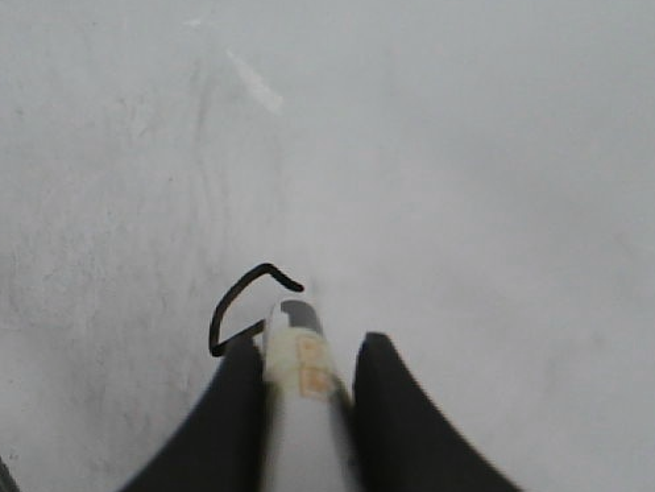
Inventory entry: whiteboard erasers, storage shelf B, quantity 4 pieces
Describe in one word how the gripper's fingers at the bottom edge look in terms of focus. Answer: Blurry
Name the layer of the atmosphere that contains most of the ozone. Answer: The stratosphere
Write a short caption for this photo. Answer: A gripper holds a white marker-like object beside a bent black line on a pale surface.
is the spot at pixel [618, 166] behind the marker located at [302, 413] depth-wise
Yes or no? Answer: yes
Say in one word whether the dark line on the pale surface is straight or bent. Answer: Bent
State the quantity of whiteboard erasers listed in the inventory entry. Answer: The inventory lists 4 pieces.
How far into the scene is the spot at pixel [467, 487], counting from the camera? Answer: 71mm
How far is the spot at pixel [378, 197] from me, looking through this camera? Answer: 191mm
